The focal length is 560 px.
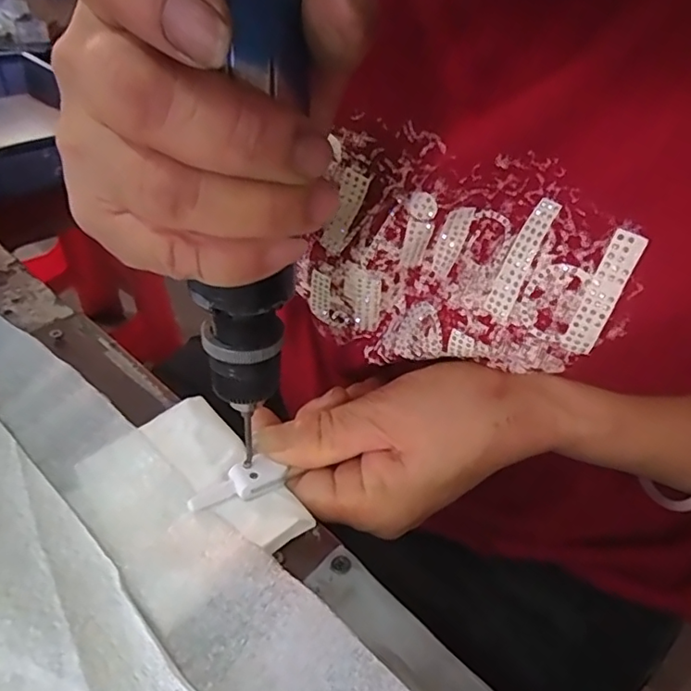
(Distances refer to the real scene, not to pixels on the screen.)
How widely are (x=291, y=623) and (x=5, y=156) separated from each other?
2.437ft

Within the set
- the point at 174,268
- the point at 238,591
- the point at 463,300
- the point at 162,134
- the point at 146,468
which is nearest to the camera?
the point at 162,134

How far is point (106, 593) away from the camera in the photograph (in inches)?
7.65

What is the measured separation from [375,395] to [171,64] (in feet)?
0.47

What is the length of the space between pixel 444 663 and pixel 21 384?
0.22 m

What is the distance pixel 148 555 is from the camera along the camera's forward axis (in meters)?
0.21

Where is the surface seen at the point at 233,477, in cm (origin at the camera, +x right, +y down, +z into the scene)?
(-4.5, 5.4, 23.0)

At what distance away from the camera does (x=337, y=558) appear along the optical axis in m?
0.21

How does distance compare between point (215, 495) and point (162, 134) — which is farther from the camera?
point (215, 495)

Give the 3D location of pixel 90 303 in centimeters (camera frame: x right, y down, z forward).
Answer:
(-60.9, -10.1, 135.0)

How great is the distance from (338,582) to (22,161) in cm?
73.3

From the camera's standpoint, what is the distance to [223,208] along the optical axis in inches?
5.38

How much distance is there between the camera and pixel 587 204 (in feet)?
0.57

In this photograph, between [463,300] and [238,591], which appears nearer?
[238,591]

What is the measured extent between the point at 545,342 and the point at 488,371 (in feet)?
0.11

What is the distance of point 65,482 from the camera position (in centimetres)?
23.0

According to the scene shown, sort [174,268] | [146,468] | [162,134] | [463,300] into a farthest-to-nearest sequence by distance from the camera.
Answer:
1. [146,468]
2. [463,300]
3. [174,268]
4. [162,134]

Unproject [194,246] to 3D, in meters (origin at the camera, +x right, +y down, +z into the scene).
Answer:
(-0.039, -0.026, 0.147)

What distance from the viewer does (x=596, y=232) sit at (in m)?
0.18

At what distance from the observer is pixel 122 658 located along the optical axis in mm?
177

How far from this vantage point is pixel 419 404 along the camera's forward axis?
0.717 feet

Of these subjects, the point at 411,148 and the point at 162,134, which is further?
the point at 411,148
